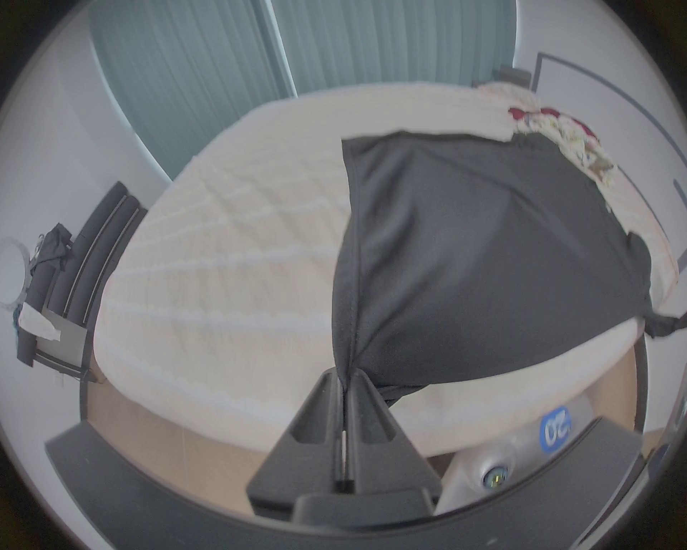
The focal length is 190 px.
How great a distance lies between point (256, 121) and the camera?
1.999 ft

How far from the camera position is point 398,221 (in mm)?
171

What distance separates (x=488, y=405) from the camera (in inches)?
3.89

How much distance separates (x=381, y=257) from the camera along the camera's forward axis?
15.6 cm

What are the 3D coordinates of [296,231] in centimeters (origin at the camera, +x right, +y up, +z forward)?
(-5.4, 5.0, 20.8)

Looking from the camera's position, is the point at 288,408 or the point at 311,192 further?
the point at 311,192

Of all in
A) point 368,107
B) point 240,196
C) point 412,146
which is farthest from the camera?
point 368,107

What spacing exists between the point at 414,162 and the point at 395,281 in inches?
7.35

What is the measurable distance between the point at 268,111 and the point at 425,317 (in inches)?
42.66

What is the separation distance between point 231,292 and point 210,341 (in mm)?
57

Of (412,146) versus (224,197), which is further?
(224,197)

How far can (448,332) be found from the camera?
0.391 feet

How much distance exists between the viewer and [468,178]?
195 millimetres

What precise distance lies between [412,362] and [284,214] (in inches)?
8.59

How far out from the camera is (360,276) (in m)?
0.15

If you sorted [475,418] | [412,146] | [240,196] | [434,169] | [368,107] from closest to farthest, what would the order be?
1. [475,418]
2. [434,169]
3. [412,146]
4. [240,196]
5. [368,107]

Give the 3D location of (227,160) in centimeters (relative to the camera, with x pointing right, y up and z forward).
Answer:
(-31.2, 31.0, 40.1)

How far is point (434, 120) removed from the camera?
13.75 inches

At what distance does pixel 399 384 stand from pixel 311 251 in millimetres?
145

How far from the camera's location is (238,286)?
0.18m

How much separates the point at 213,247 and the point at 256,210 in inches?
3.17

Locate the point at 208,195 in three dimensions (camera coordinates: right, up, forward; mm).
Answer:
(-271, 160, 307)

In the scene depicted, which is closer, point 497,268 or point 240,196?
point 497,268
